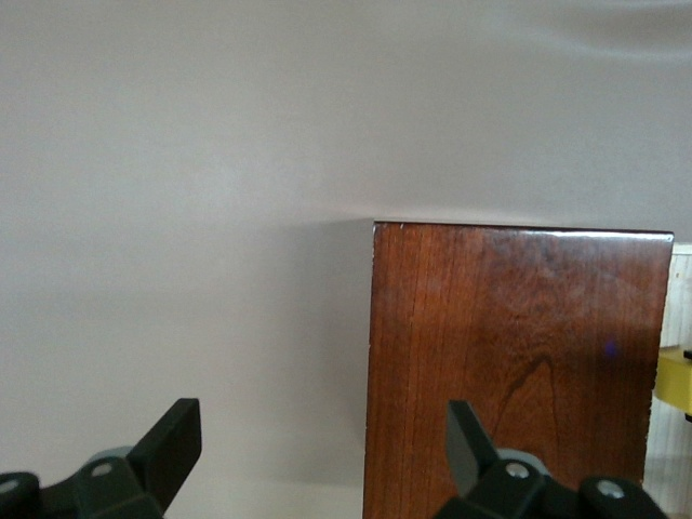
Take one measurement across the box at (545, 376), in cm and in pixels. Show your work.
Real size ≈ 25.6 cm
Edges: (368, 370), (653, 380)
Size in the image = √((653 − 368)² + (380 − 370)²) = 285 px
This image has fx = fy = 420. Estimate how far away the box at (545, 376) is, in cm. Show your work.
Depth = focal length × real size / size in the image = 420 × 25.6 / 285 = 37.7 cm
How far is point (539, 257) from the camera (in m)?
0.365
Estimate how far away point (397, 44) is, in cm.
55.4
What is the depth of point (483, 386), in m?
0.382
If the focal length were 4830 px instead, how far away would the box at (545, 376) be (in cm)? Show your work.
Depth = focal length × real size / size in the image = 4830 × 25.6 / 285 = 433.9 cm
